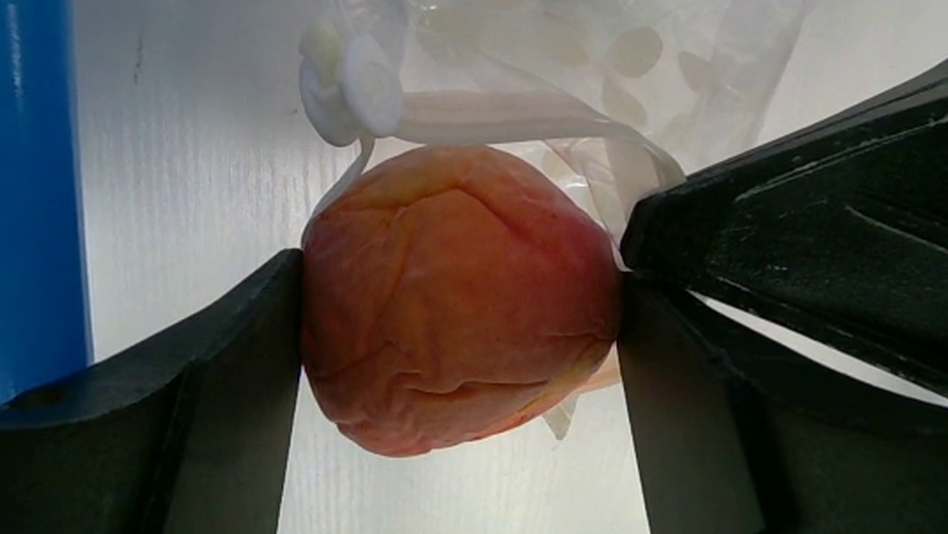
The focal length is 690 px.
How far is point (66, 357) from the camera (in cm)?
10.3
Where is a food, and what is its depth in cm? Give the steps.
Position in the image: (461, 309)
Opposite edges: (302, 342), (608, 240)
Apparent span = sqrt((608 - 302)^2 + (342 - 240)^2) = 323 px
Physical span ≈ 5.9 cm
Distance = focal length * physical span / apparent span = 690 * 5.9 / 323 = 12.6 cm
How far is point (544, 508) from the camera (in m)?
0.344
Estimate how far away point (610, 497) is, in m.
0.363
